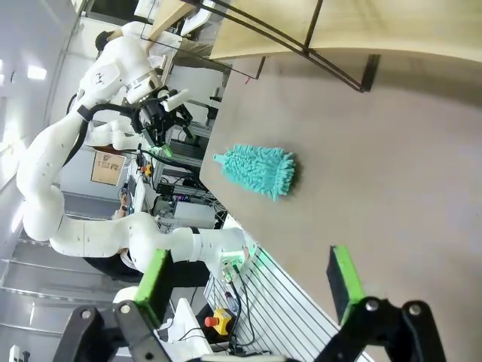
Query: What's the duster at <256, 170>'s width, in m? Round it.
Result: Probably around 0.12 m.
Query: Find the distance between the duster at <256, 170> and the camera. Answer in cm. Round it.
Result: Its depth is about 62 cm.
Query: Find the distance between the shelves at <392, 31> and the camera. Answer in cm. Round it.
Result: The shelves at <392, 31> sits about 24 cm away.
